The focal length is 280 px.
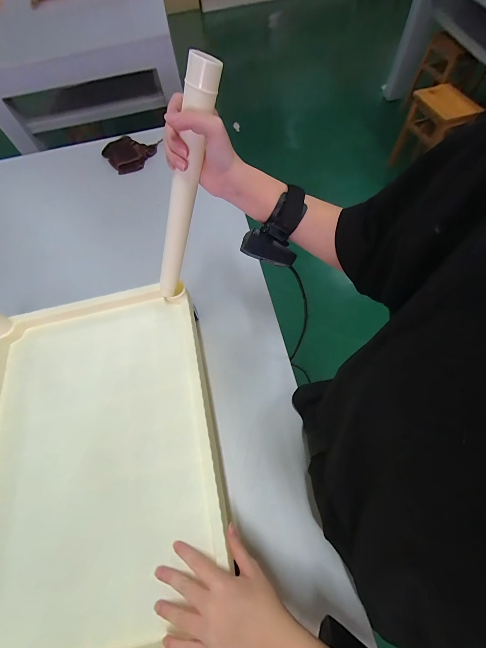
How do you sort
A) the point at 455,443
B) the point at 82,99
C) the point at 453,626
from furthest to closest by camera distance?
the point at 82,99
the point at 455,443
the point at 453,626

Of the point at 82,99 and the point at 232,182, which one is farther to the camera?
the point at 82,99

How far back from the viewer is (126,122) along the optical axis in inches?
63.51

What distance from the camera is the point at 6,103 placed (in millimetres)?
1346

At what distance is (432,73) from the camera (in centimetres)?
181.1

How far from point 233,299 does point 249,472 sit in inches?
13.08

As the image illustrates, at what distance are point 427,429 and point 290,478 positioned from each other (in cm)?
22.5

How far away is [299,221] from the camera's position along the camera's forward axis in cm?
34.3

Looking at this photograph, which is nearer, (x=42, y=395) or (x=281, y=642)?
(x=281, y=642)

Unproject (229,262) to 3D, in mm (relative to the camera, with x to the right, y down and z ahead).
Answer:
(-29, -129, 585)

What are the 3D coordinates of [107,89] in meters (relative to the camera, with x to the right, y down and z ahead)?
(-0.687, -1.186, 1.419)

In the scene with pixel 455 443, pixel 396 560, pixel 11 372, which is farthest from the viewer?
pixel 11 372

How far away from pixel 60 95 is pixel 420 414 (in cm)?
199.4

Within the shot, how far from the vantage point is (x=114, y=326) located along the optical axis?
480mm

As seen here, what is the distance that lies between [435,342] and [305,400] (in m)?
0.199

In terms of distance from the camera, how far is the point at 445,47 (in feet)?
5.477

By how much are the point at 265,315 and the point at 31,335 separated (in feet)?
1.380

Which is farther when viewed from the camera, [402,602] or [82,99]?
[82,99]

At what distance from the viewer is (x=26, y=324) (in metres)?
0.476

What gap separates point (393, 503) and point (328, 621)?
0.142m

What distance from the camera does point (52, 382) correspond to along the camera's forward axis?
454 mm

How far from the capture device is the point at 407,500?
31.9 cm

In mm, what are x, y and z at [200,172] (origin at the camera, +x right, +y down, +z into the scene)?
(-49, -174, 323)
